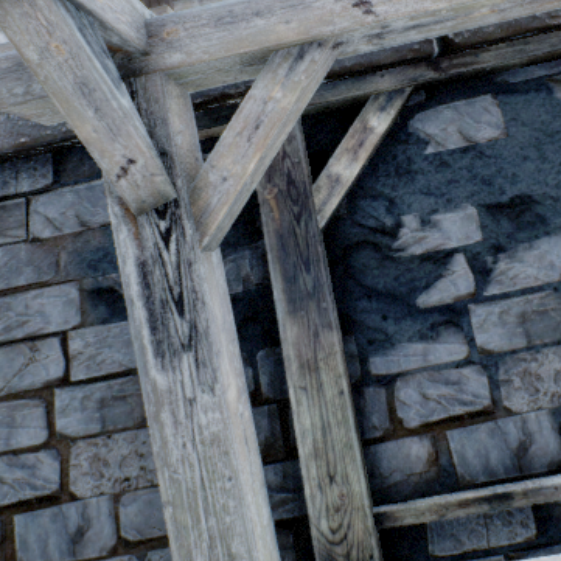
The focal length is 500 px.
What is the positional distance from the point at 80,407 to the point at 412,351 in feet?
5.22

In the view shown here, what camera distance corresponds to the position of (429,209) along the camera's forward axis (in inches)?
90.7

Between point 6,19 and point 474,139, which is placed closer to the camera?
point 6,19

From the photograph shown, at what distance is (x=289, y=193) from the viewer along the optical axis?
2.35 metres

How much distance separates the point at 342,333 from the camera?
7.78 ft

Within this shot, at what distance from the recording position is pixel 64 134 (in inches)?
100

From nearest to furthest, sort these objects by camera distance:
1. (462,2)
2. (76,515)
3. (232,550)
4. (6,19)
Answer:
(6,19) < (462,2) < (232,550) < (76,515)

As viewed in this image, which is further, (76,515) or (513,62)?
(76,515)

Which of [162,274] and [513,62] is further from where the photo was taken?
[513,62]

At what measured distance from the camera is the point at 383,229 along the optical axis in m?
2.35

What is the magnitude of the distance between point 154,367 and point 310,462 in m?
0.87

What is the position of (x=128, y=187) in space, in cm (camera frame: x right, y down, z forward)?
(-47, -30, 162)

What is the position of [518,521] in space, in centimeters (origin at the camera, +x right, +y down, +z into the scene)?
(101, 100, 215)

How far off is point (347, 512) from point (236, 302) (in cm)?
102

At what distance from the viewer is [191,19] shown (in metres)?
1.62

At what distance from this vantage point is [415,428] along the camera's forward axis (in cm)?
227

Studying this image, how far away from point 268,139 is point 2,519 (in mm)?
2202

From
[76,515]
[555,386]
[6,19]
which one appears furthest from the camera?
[76,515]

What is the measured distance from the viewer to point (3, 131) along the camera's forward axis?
261cm

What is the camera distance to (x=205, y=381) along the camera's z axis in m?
1.73

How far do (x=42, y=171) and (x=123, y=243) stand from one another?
1.37 meters

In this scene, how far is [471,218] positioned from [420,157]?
39 cm

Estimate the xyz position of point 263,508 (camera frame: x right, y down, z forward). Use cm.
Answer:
(-4, 78, 193)
